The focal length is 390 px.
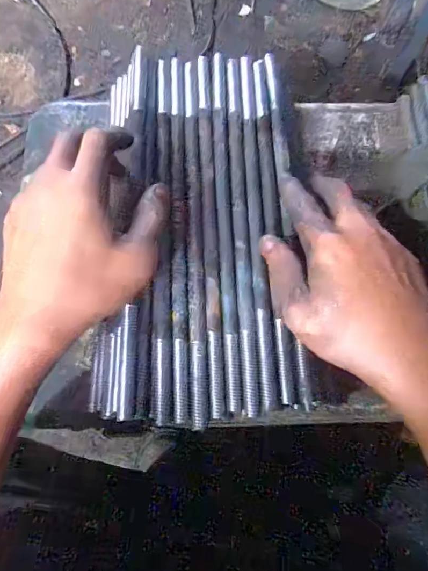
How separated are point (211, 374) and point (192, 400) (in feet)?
0.07

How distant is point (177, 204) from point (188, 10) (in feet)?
2.78

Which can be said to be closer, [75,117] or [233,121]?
[233,121]

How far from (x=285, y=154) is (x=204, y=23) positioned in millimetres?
790

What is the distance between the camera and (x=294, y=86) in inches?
37.50

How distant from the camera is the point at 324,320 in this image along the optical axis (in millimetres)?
234

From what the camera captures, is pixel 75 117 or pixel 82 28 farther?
pixel 82 28

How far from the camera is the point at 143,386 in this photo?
0.28 metres

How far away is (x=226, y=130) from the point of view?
331 mm

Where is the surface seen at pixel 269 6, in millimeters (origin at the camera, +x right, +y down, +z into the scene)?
(132, -667, 923)

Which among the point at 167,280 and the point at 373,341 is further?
the point at 167,280

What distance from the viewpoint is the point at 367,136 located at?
39.6 centimetres

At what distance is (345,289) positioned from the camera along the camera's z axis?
232 millimetres

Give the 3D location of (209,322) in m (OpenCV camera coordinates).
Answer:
(-0.004, 0.027, 0.282)

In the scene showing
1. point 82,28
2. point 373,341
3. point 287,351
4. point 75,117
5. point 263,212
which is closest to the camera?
point 373,341

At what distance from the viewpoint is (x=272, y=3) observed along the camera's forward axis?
36.35 inches

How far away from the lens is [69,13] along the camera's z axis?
0.91m

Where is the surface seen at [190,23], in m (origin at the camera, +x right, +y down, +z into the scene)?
(-0.056, -0.617, 0.911)

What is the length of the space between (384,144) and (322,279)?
232 mm

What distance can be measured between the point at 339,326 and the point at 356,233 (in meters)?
0.06

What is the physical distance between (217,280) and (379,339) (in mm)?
121

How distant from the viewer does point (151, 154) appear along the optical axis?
318 mm

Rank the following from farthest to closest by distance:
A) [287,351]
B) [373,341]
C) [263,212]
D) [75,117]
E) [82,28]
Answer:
[82,28], [75,117], [263,212], [287,351], [373,341]
